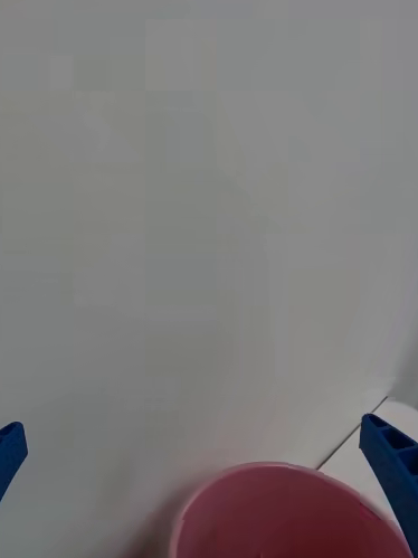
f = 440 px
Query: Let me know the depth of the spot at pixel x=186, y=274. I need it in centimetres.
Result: 21.7 centimetres.
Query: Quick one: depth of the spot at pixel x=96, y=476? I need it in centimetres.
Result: 22.6 centimetres.
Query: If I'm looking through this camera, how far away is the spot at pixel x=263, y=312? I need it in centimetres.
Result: 29.2 centimetres.
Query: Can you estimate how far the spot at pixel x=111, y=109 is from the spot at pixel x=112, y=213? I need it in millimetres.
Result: 37 millimetres.
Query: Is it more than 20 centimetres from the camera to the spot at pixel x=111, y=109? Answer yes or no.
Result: No.
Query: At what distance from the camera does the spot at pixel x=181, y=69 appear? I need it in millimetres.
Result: 172 millimetres.
